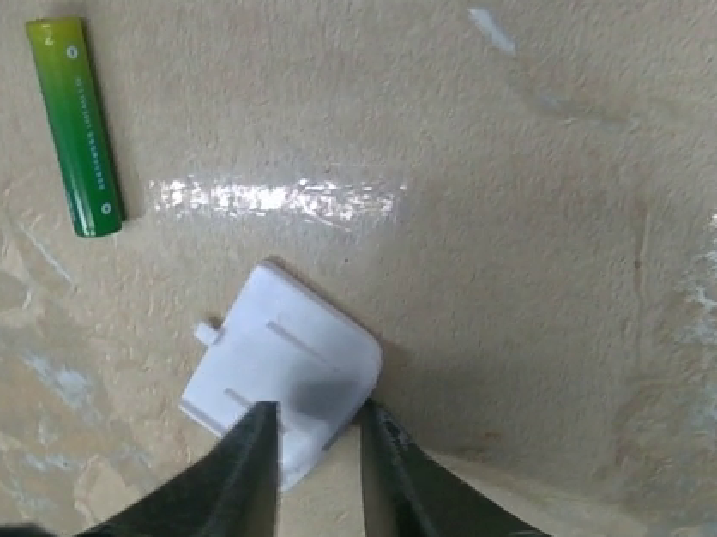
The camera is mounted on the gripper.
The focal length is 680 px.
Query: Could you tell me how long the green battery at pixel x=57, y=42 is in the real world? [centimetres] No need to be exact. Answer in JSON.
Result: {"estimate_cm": 4}
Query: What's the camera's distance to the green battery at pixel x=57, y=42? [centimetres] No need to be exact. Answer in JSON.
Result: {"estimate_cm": 13}
